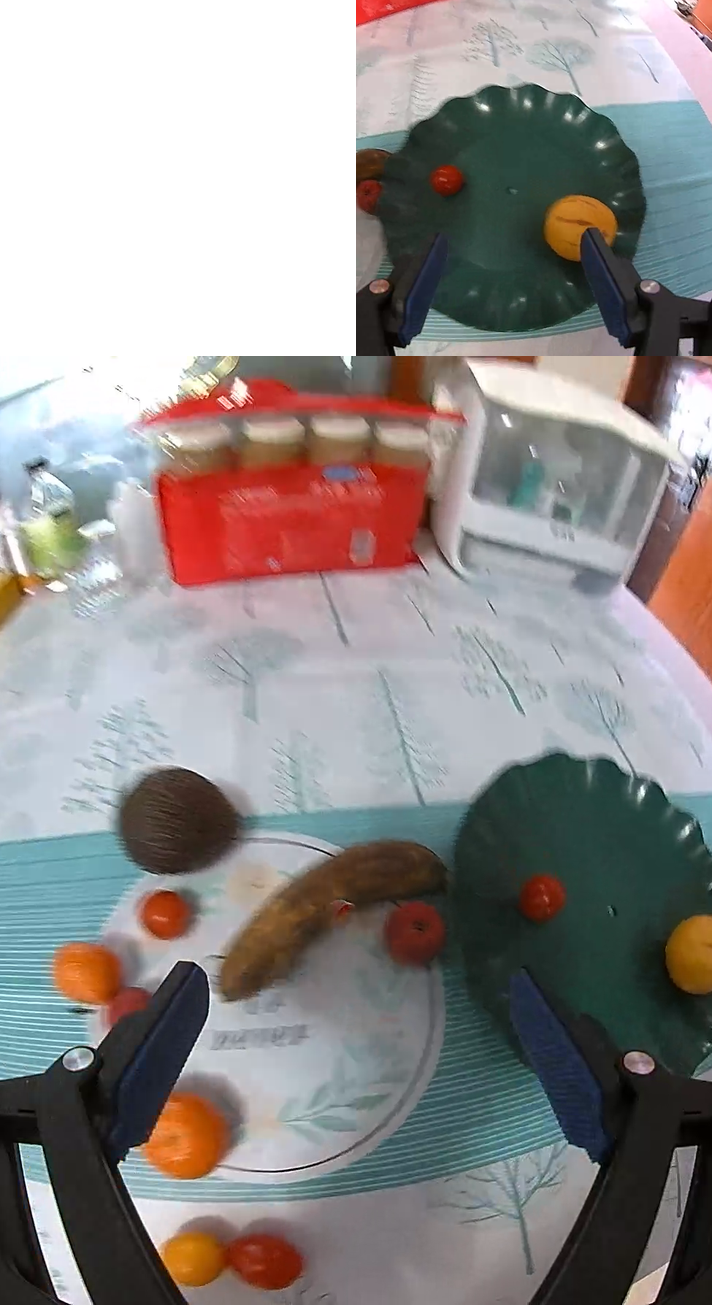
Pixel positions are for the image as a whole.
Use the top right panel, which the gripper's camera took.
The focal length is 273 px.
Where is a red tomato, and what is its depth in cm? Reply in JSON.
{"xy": [446, 181], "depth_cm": 23.9}
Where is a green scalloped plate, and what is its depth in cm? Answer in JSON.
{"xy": [513, 224], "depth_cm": 23.4}
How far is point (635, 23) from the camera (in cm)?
39.8
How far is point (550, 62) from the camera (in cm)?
34.7
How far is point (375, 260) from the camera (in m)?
0.228
